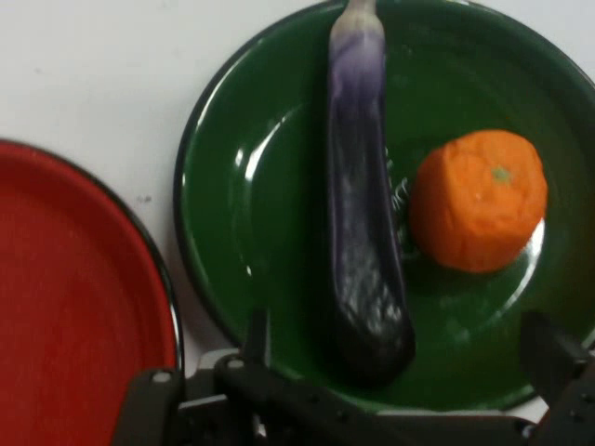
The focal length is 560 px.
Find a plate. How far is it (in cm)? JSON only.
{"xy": [252, 186], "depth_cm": 30.1}
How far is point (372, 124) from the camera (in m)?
0.272
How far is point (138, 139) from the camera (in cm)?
31.7
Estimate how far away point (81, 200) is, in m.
0.278
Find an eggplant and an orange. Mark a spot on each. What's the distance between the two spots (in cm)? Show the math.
Eggplant: pixel (363, 232), depth ≈ 25.6 cm
Orange: pixel (479, 200), depth ≈ 25.4 cm
Gap in the image plane ≈ 5.3 cm
Depth gap = 25.6 - 25.4 = 0.2 cm
Straight-line distance = √(gap in the image plane² + depth gap²) = √(5.3² + 0.2²) = 5.3 cm
